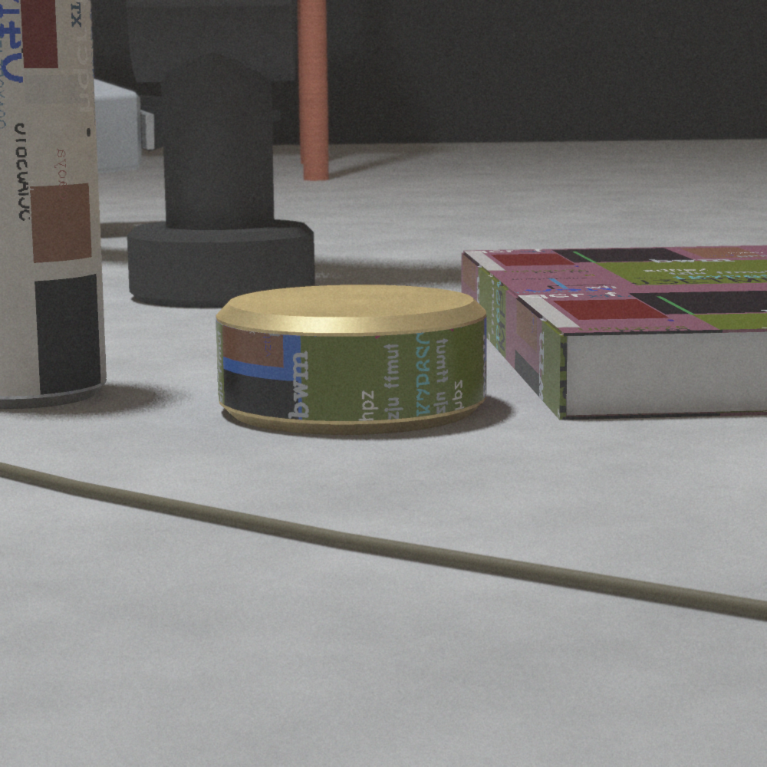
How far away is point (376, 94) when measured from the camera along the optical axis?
2.831 meters

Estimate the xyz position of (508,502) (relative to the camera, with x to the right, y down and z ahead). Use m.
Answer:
(0.031, 0.029, 0.390)

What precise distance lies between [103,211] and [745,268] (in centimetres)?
80.0

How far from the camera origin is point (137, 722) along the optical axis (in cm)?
25.7

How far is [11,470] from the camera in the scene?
1.371ft

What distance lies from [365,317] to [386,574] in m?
0.141

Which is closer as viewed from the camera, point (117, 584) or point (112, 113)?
point (117, 584)

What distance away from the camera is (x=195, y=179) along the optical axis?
0.748 m

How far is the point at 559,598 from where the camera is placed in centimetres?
31.7

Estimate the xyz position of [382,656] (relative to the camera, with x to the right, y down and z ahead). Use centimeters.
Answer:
(0.0, 4.9, 28.6)

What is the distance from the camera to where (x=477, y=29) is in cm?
282.1

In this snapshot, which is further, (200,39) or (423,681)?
(200,39)

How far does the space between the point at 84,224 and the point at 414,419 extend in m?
0.130

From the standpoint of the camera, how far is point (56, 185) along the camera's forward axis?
0.501 meters

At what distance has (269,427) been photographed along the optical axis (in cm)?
47.6

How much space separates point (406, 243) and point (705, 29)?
1969mm

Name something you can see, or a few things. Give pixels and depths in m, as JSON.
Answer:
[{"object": "can", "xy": [351, 358], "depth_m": 0.460}]

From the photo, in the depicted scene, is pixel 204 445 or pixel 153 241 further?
pixel 153 241
